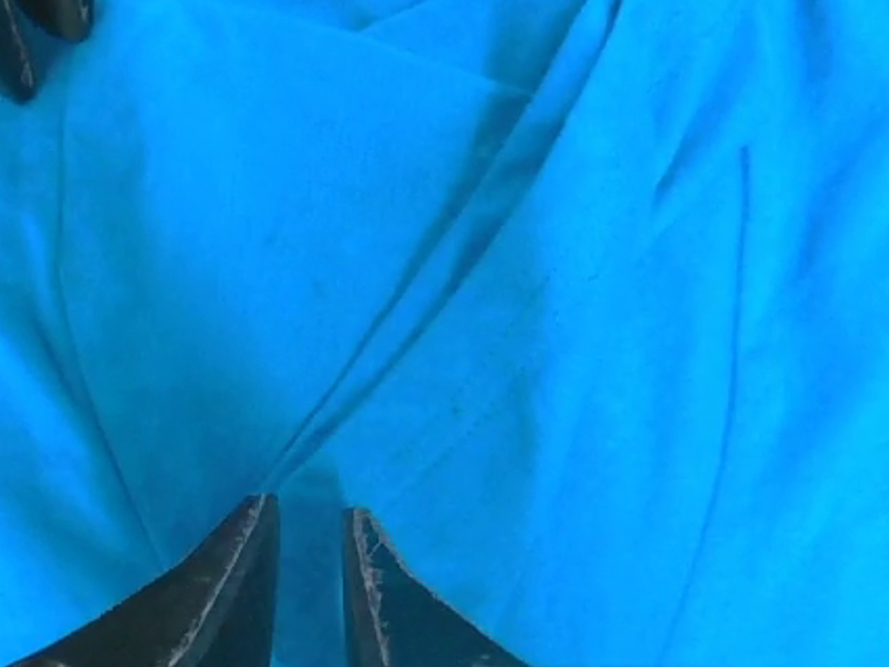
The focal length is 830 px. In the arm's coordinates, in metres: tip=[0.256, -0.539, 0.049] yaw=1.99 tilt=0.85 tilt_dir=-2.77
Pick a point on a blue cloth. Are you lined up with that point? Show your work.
Blue cloth: pixel (559, 241)
Going straight down, the gripper lands at: (305, 509)
Error right in the image ≈ 0.051 m
Error up in the image ≈ 0.055 m
Image right, in the arm's axes = (cos(yaw), sin(yaw)) = (cos(1.99), sin(1.99)) = (-0.407, 0.913)
Image up, in the arm's axes = (-sin(yaw), cos(yaw)) = (-0.913, -0.407)
Move = error right × image right + error up × image up = 0.051 × (-0.407, 0.913) + 0.055 × (-0.913, -0.407) = (-0.071, 0.024) m
Goal = tip + move = (0.256, -0.539) + (-0.071, 0.024) = (0.185, -0.515) m
Length of the move = √((-0.071)² + 0.024²) = 0.075 m
Lined up (within 0.02 m)? 0.075 ≥ 0.02, so no
